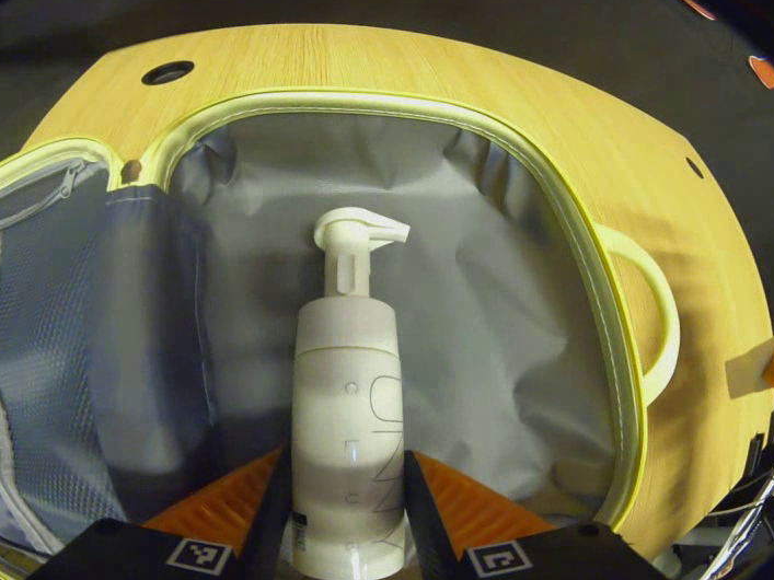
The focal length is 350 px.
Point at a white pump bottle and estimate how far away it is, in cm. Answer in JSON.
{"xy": [347, 387], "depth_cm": 12.7}
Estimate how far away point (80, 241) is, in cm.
14.1
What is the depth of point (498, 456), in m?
0.185
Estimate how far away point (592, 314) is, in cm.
16.2
